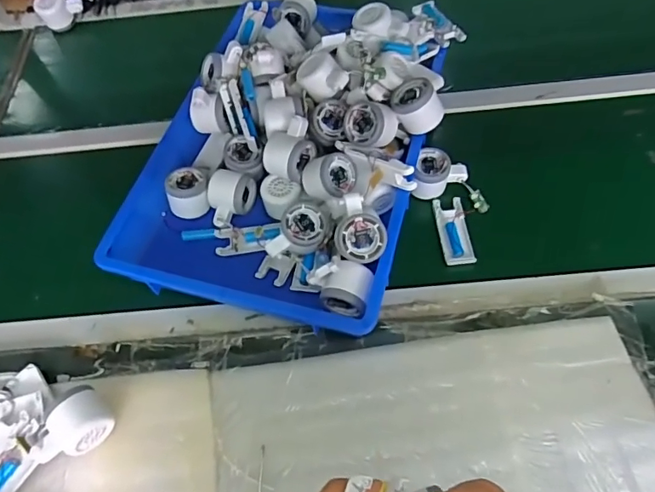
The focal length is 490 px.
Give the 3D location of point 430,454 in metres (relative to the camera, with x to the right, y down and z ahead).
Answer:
(0.113, 0.230, 0.537)

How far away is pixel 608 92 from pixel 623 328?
1.331ft

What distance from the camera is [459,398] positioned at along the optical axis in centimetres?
56.2

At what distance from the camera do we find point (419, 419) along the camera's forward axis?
55.3 centimetres

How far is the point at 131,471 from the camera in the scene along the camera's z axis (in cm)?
54.3

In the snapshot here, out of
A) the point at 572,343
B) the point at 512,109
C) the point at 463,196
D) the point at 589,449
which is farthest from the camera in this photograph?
the point at 512,109

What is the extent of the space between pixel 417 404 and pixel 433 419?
2.3 cm

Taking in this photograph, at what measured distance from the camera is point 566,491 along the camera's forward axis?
0.511 metres

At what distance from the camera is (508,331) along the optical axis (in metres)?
0.594

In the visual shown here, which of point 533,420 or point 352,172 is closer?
point 533,420

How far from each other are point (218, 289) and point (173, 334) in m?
0.080

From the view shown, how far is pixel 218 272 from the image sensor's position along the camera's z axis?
2.151 feet

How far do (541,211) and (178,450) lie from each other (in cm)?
58.8

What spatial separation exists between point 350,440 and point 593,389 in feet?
0.918

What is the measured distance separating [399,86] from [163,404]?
1.651 feet

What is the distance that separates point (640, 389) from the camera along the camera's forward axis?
546mm

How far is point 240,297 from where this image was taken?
0.645 meters

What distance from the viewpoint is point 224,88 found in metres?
0.700

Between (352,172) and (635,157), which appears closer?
(352,172)

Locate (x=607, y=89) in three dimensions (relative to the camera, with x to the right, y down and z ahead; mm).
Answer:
(449, -250, 777)

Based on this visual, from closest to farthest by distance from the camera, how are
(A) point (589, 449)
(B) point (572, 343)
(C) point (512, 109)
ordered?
(A) point (589, 449) < (B) point (572, 343) < (C) point (512, 109)

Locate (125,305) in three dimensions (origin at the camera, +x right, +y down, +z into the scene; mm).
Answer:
(-294, 86, 709)

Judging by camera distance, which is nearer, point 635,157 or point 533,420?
point 533,420
